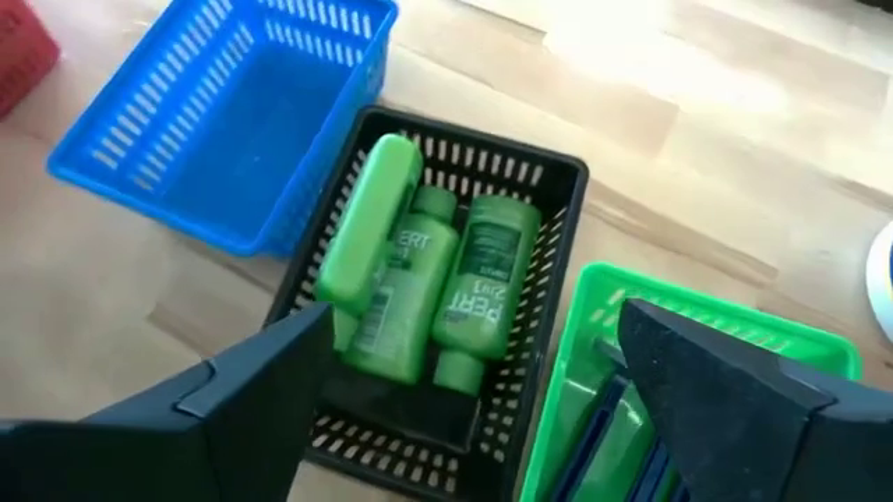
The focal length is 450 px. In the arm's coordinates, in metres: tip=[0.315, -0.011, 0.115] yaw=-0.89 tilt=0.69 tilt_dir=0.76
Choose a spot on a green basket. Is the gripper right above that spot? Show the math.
Green basket: at (609, 285)
Spot straight below the gripper: (484, 369)
Offset right in the picture ≈ 0.053 m
Offset up in the picture ≈ 0.032 m
Picture right, in the arm's axes = (cos(yaw), sin(yaw)) = (cos(-0.89), sin(-0.89)) = (0.629, -0.777)
Picture up, in the arm's axes = (-sin(yaw), cos(yaw)) = (0.777, 0.629)
Move = offset right · picture right + offset up · picture up = 0.053 · (0.629, -0.777) + 0.032 · (0.777, 0.629) = (0.058, -0.021) m
New position = tip + move = (0.315, -0.011) + (0.058, -0.021) = (0.373, -0.032) m
Length of the move = √(0.058² + (-0.021)²) = 0.062 m
Lined up (within 0.02 m)? 0.062 ≥ 0.02, so no
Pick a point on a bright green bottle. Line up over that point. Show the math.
Bright green bottle: at (352, 271)
Spot straight below the gripper: (484, 369)
Offset right in the picture ≈ -0.057 m
Offset up in the picture ≈ 0.038 m
Picture right, in the arm's axes = (cos(yaw), sin(yaw)) = (cos(-0.89), sin(-0.89)) = (0.629, -0.777)
Picture up, in the arm's axes = (-sin(yaw), cos(yaw)) = (0.777, 0.629)
Move = offset right · picture right + offset up · picture up = -0.057 · (0.629, -0.777) + 0.038 · (0.777, 0.629) = (-0.006, 0.068) m
New position = tip + move = (0.315, -0.011) + (-0.006, 0.068) = (0.309, 0.057) m
Length of the move = √((-0.006)² + 0.068²) = 0.068 m
Lined up before moving (within 0.02 m)? 0.068 ≥ 0.02, so no
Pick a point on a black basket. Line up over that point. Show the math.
Black basket: at (426, 441)
Spot straight below the gripper: (484, 369)
Offset right in the picture ≈ -0.028 m
Offset up in the picture ≈ -0.034 m
Picture right, in the arm's axes = (cos(yaw), sin(yaw)) = (cos(-0.89), sin(-0.89)) = (0.629, -0.777)
Picture up, in the arm's axes = (-sin(yaw), cos(yaw)) = (0.777, 0.629)
Move = offset right · picture right + offset up · picture up = -0.028 · (0.629, -0.777) + (-0.034) · (0.777, 0.629) = (-0.044, 0.000) m
New position = tip + move = (0.315, -0.011) + (-0.044, 0.000) = (0.271, -0.011) m
Length of the move = √((-0.044)² + 0.000²) = 0.044 m
Lined up before moving (within 0.02 m)? 0.044 ≥ 0.02, so no
